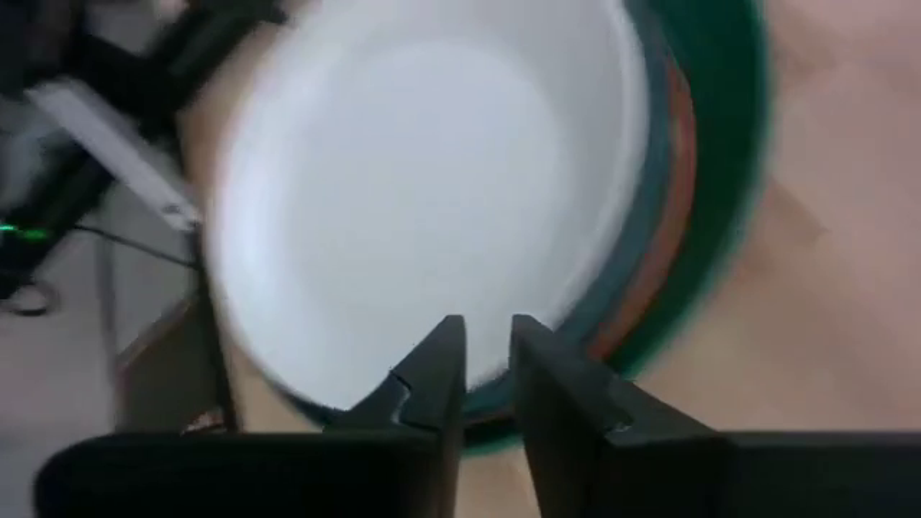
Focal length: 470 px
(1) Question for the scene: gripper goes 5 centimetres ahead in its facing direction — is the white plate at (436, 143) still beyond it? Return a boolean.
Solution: true
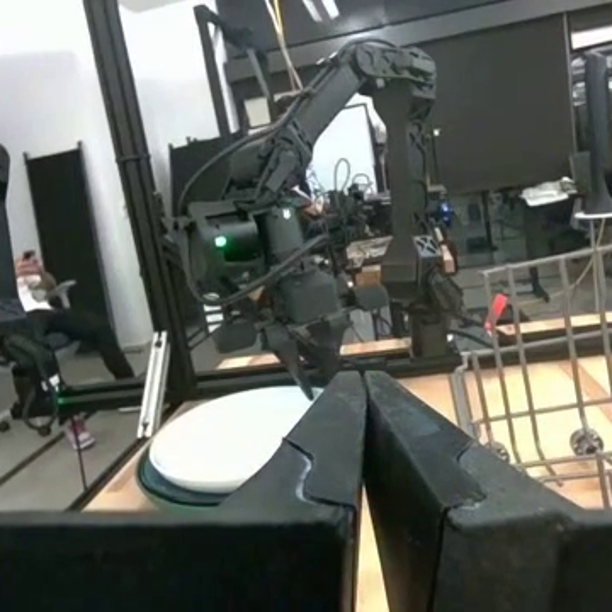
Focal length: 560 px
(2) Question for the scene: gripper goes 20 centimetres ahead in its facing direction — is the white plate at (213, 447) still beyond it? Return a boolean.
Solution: true
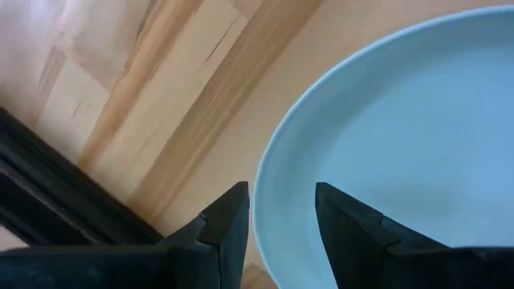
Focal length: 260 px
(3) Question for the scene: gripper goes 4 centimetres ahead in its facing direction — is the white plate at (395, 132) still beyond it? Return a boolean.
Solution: false
